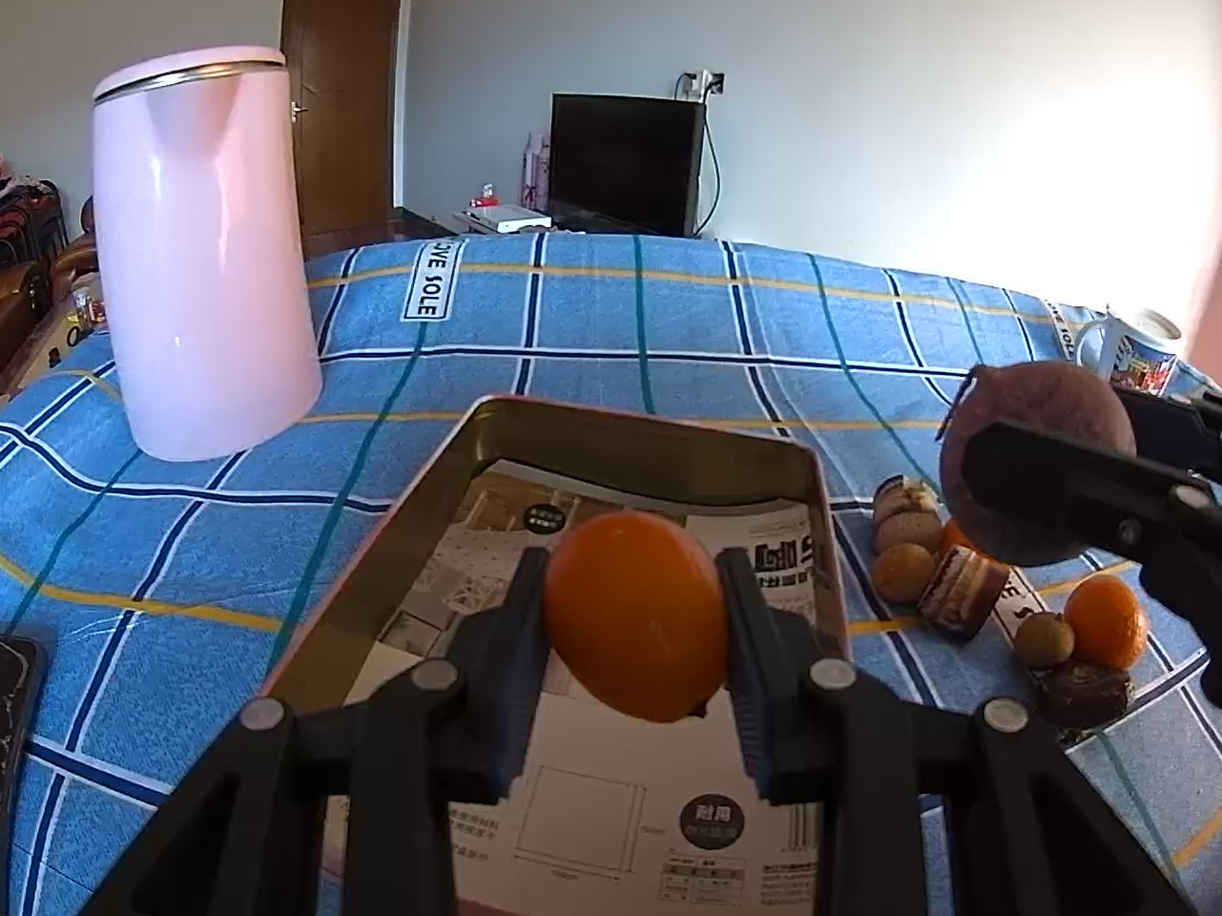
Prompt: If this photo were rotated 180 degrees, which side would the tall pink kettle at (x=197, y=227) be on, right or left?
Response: right

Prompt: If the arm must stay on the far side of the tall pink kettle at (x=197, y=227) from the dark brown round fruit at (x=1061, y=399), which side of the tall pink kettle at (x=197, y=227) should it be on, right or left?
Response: left

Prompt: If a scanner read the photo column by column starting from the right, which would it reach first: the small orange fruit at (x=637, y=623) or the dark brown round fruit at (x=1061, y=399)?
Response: the dark brown round fruit

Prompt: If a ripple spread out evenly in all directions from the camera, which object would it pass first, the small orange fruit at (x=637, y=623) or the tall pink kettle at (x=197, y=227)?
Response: the small orange fruit

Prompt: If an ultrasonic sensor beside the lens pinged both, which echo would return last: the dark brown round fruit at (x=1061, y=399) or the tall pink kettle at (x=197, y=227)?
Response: the tall pink kettle

